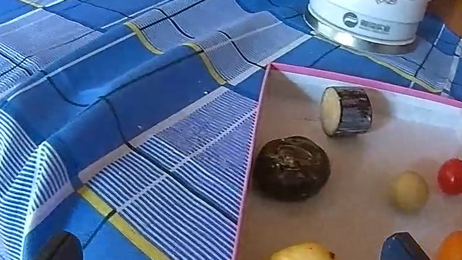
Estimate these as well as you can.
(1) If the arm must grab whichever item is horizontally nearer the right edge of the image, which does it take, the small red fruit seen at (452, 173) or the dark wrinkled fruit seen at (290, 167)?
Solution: the small red fruit
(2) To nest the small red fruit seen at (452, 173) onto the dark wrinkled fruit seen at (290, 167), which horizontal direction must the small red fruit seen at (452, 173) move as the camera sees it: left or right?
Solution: left
